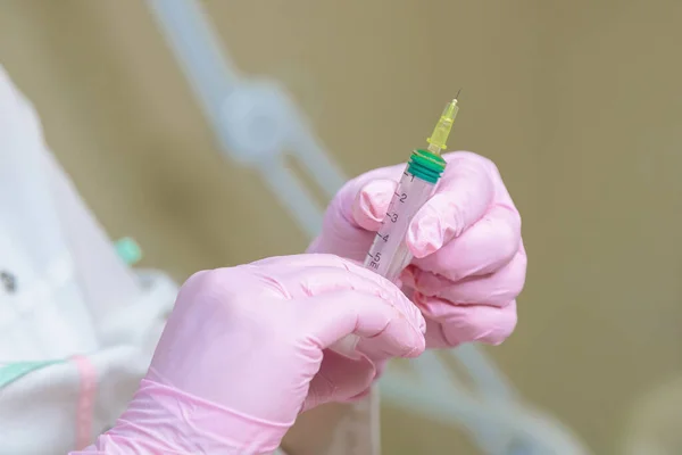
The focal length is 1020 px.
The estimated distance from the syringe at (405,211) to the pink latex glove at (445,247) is 0.027 m.
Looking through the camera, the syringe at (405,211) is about 0.395 m away.
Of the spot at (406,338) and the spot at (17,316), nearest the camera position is the spot at (406,338).
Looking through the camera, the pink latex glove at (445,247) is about 0.411 m away.
